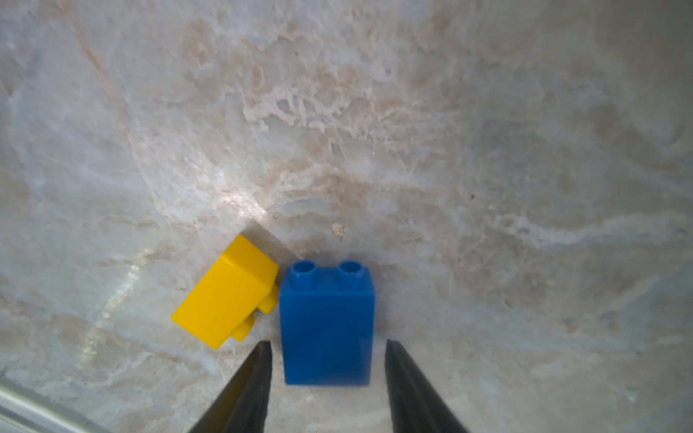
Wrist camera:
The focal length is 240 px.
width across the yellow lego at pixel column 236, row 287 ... 0.8 inches
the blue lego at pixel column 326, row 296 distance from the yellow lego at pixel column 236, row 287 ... 1.1 inches
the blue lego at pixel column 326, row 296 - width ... 1.2 inches
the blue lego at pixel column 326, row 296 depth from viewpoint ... 3.1 inches
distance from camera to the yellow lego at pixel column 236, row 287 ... 3.1 inches
